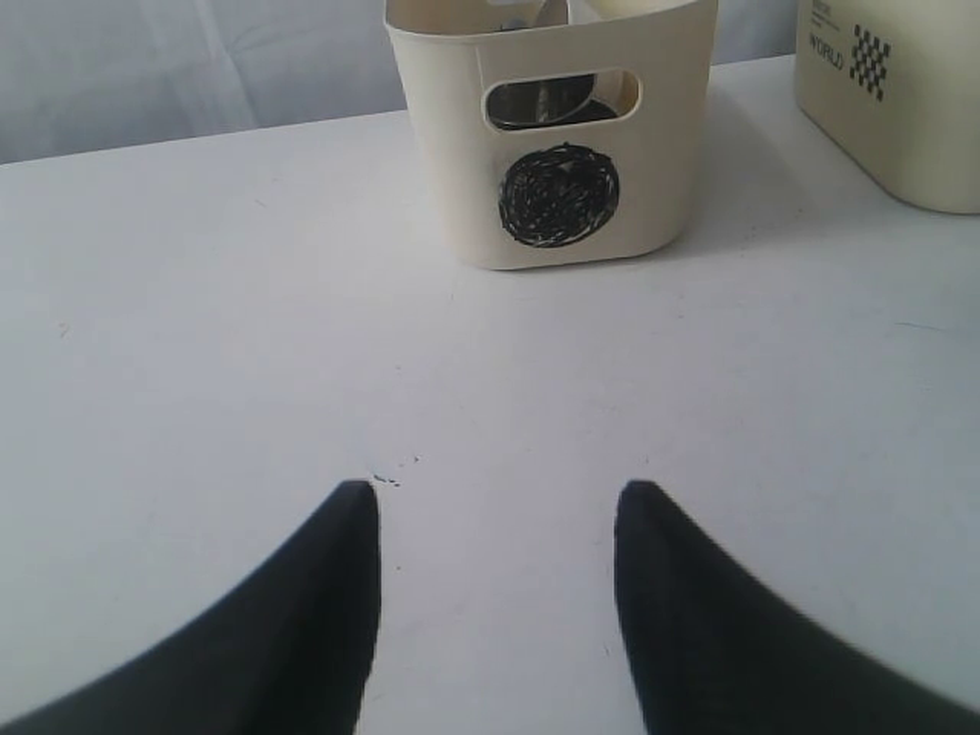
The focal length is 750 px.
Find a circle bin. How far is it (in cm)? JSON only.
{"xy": [446, 170], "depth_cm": 38.5}
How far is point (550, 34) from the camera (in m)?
0.324
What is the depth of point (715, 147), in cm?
55.1
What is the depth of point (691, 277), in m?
0.417
